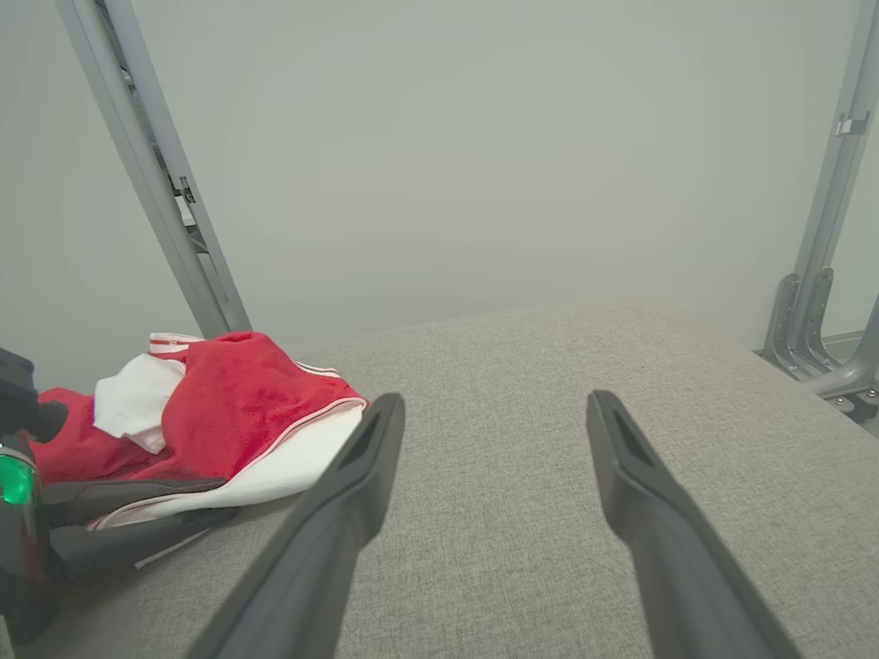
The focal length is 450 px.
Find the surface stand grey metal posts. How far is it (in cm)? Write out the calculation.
Position in the image: (152, 183)
Edges: (128, 174), (185, 152)
Size in the image = √((185 - 128)² + (174 - 152)²) = 61 px
Real size ≈ 7.8 cm
Depth = focal length · real size / size in the image = 450 · 7.8 / 61 = 57.5 cm
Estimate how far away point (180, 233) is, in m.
0.62
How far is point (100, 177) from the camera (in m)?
0.57
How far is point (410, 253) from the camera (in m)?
0.69
